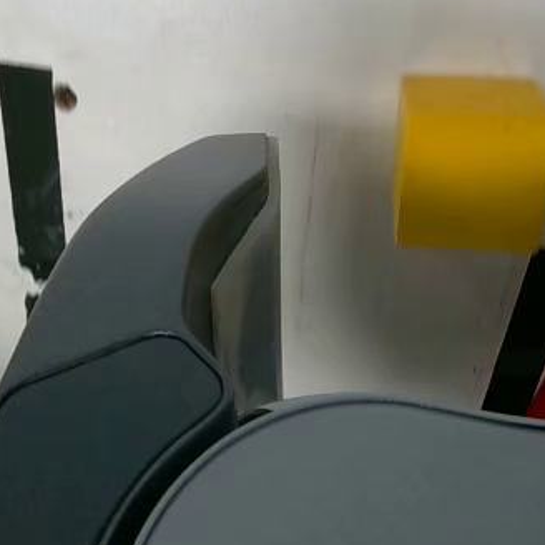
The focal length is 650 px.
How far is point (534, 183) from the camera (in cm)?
17.4
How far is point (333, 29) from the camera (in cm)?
20.1
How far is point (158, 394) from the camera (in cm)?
7.0
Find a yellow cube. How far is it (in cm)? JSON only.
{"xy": [481, 138], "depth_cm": 17.2}
